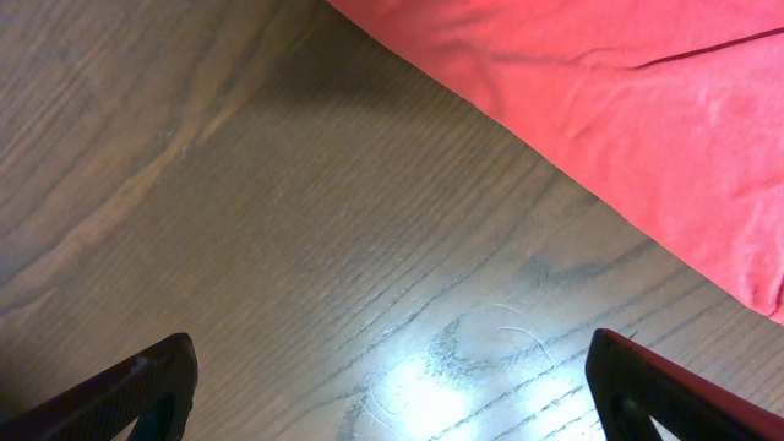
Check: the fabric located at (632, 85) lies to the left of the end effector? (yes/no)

no

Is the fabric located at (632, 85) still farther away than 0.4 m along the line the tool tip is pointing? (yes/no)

no

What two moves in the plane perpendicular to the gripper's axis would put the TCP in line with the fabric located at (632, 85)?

right by 0.130 m, then up by 0.049 m

